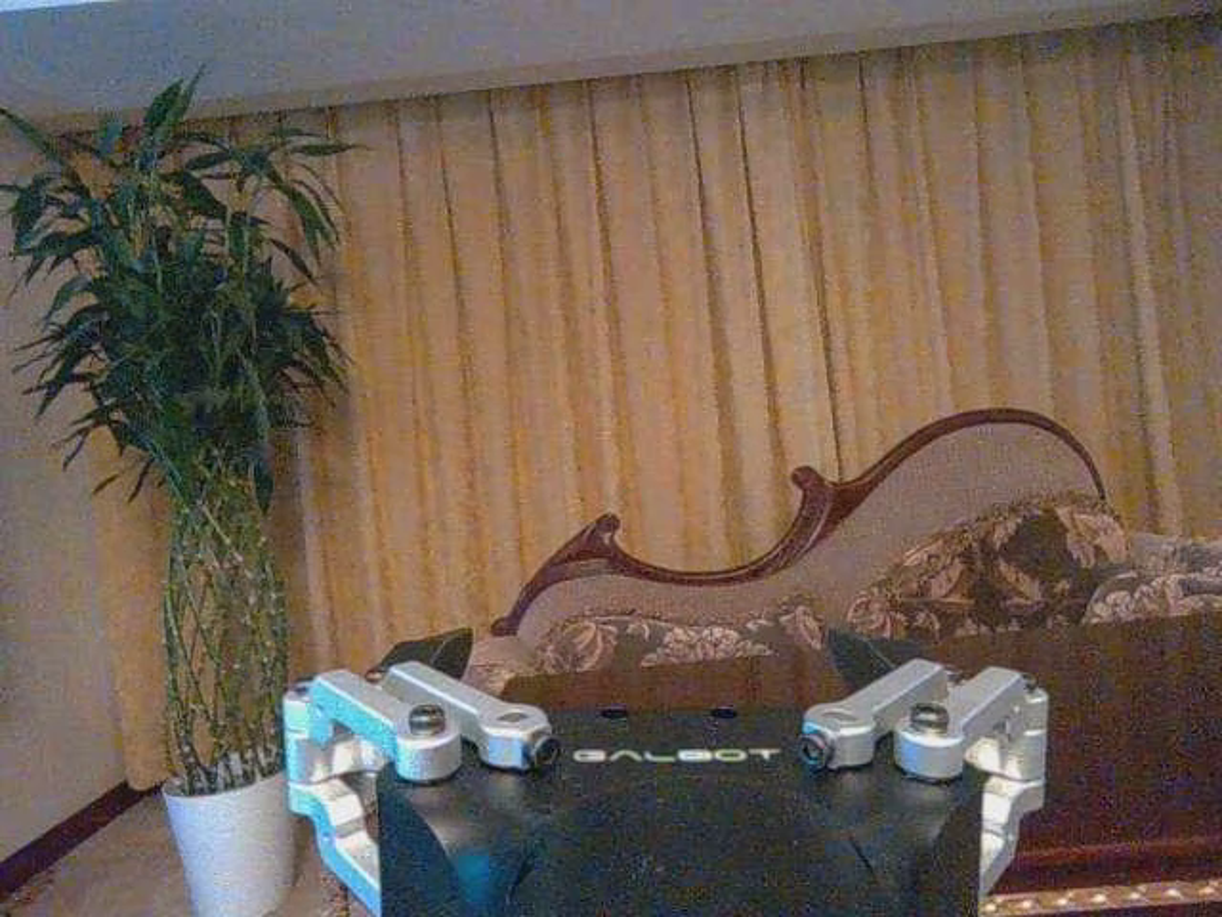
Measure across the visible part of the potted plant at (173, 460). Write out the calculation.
Real size ≈ 176.6 cm
Opposite edges: (173, 83), (173, 822)
Size in the image = 822 - 83 = 739 px
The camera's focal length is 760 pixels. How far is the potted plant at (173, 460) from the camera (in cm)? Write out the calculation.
Depth = focal length * real size / size in the image = 760 * 176.6 / 739 = 181.6 cm
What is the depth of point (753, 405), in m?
2.56
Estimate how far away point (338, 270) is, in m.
2.61
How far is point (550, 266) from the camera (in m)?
2.59
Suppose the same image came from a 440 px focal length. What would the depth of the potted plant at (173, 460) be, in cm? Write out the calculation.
Depth = focal length * real size / size in the image = 440 * 176.6 / 739 = 105.1 cm
